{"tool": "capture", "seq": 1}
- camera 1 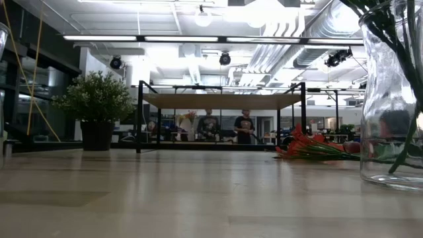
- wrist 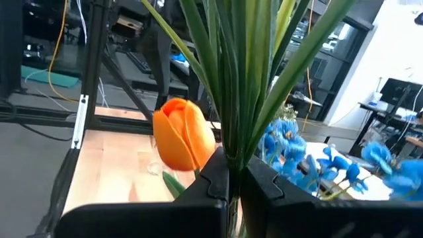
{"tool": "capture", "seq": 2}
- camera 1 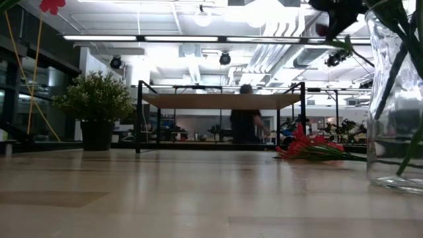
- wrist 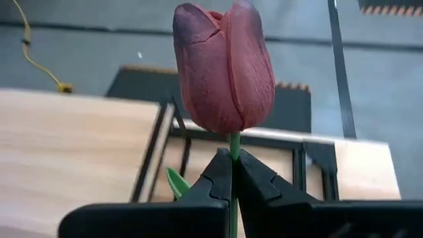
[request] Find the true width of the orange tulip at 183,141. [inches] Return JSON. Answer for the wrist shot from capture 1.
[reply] {"estimate_in": 1.3}
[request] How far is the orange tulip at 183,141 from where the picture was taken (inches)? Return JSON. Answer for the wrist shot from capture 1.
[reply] {"estimate_in": 4.7}
